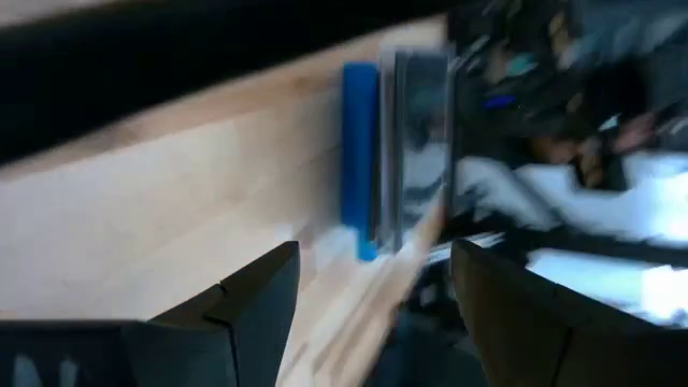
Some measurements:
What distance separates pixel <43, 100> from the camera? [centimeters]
10.6 cm
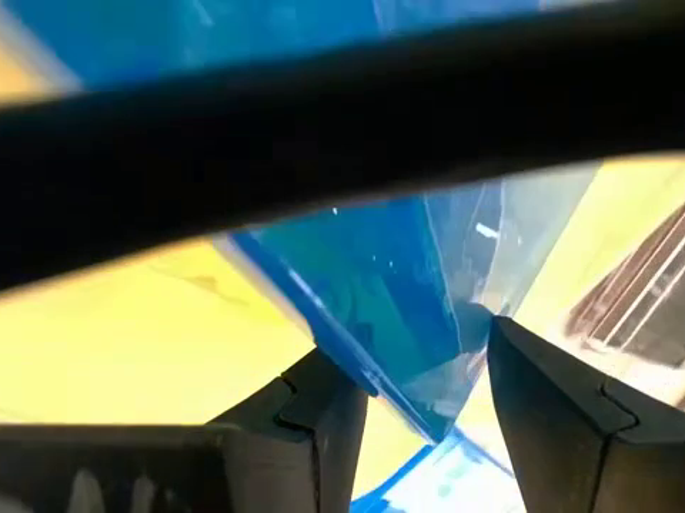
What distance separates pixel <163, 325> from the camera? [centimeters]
15.9 cm
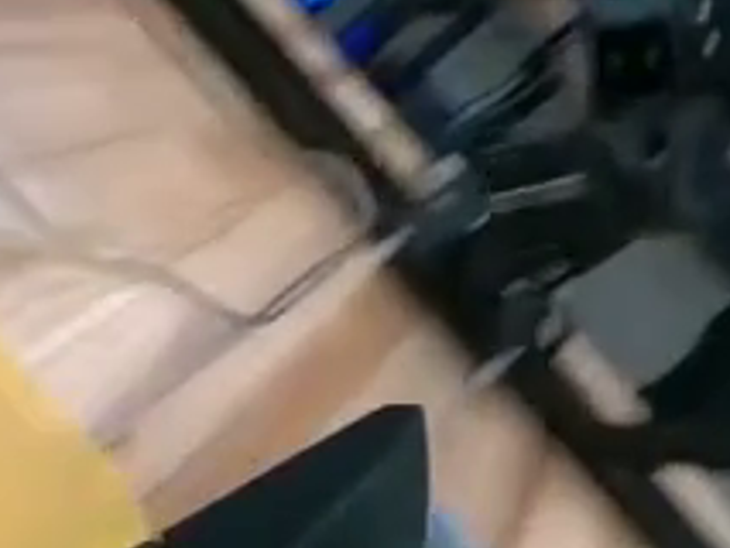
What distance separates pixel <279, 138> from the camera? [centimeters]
74.9 cm
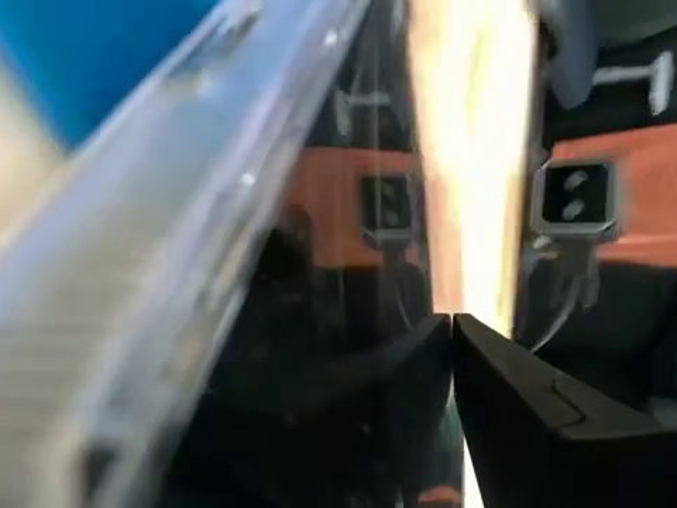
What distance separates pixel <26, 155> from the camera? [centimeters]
9.3 cm
